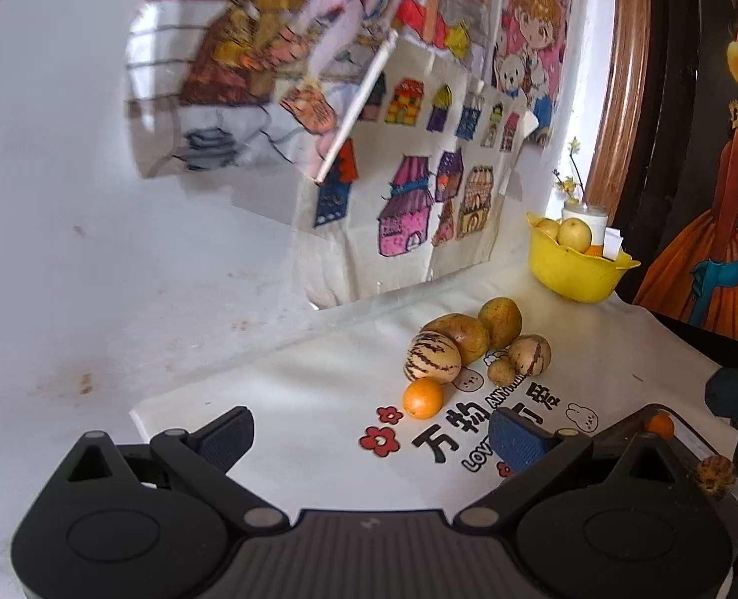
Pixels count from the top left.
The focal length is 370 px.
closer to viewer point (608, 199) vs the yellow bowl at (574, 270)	The yellow bowl at (574, 270)
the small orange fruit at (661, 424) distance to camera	0.285 metres
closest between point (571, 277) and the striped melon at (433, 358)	The striped melon at (433, 358)
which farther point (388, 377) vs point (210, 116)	Point (388, 377)
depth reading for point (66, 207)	0.169 metres
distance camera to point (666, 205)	0.689 metres
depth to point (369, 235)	0.370 metres
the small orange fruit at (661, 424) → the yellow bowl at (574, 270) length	0.290 metres
